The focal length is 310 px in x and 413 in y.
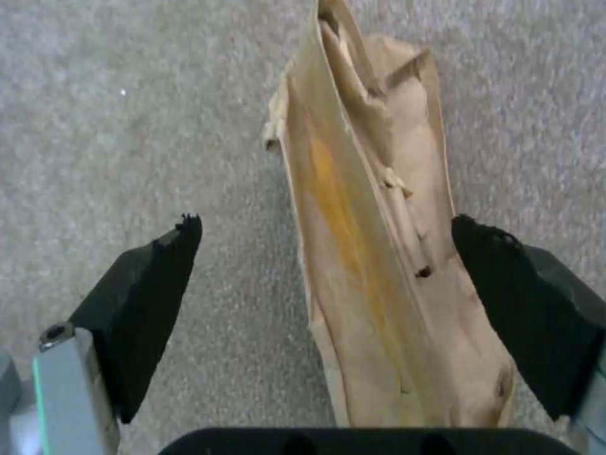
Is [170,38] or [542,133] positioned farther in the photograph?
[170,38]

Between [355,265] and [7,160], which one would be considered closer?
[355,265]

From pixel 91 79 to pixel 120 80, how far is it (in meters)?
0.024

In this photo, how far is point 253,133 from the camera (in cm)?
17.6

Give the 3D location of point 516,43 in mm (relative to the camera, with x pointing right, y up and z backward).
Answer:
(107, 70, -154)

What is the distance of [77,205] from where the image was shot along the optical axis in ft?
0.645

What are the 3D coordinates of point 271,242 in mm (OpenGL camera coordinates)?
(-18, -6, -171)

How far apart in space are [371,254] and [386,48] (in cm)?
7.6

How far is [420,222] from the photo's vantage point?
0.431ft

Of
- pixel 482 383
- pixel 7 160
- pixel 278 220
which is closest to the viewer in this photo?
pixel 482 383

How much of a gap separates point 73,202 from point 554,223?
0.273m

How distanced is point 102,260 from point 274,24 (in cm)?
14.9

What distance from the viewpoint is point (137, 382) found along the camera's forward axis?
3.16 inches

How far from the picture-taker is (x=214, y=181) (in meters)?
0.179

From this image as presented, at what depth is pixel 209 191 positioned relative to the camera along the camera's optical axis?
0.179 m

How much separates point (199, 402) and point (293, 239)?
8.6 centimetres

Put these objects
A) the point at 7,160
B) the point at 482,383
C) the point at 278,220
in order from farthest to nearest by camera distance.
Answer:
the point at 7,160
the point at 278,220
the point at 482,383

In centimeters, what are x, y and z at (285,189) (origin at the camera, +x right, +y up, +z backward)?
(-1.0, 1.6, -17.1)

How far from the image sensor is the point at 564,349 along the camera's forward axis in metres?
0.077

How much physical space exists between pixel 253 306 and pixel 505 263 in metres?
0.120

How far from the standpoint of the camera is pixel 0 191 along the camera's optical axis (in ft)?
0.683

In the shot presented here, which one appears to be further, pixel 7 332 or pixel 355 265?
pixel 7 332

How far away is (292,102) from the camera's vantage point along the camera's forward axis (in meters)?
0.136
